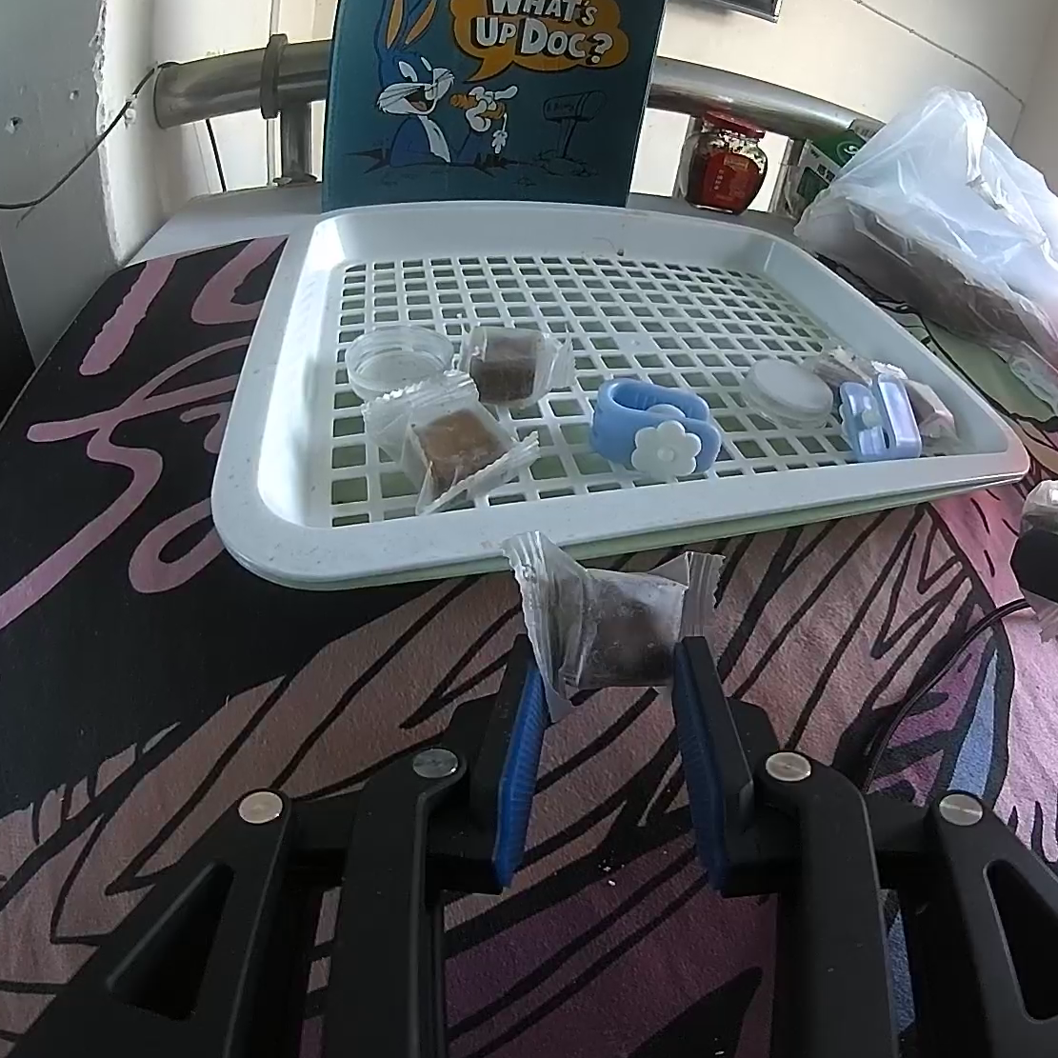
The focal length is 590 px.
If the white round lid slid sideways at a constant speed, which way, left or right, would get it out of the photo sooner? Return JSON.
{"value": "right"}
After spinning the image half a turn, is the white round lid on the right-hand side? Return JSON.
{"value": "no"}
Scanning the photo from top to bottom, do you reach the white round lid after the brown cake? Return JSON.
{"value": "no"}
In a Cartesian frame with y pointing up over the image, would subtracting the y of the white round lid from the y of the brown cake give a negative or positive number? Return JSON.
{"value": "negative"}
